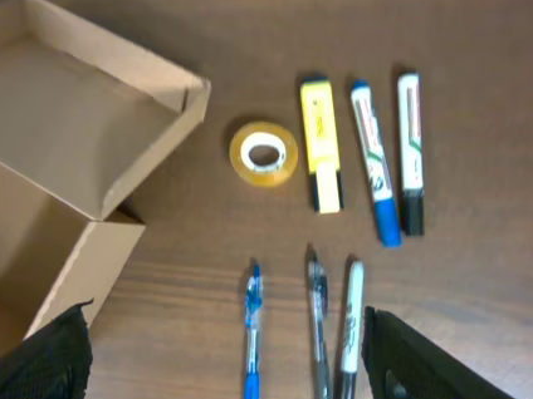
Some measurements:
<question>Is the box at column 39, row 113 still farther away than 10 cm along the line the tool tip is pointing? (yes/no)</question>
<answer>yes</answer>
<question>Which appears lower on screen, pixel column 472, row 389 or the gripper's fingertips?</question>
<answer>pixel column 472, row 389</answer>
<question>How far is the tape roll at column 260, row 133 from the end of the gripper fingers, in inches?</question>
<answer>10.3 in</answer>
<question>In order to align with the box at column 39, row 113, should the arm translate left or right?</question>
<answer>left</answer>
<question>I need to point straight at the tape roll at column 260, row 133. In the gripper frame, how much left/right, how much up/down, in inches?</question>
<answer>right 0.9 in, down 1.4 in</answer>
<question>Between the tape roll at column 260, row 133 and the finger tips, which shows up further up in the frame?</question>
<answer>the tape roll at column 260, row 133</answer>
